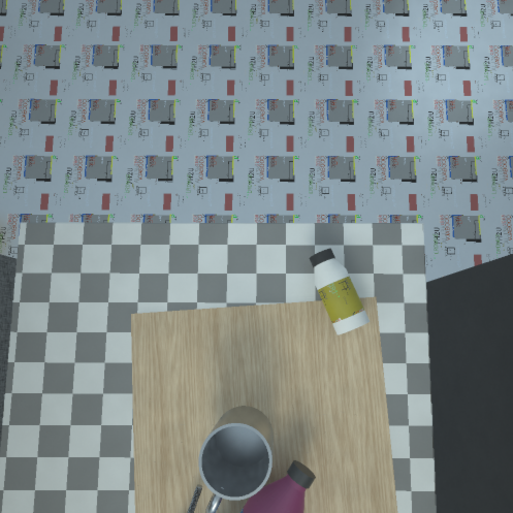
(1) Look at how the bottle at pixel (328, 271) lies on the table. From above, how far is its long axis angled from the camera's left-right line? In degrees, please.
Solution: 67 degrees
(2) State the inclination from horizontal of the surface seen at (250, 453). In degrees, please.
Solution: 0 degrees
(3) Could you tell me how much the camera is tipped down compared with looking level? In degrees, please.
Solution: 78 degrees
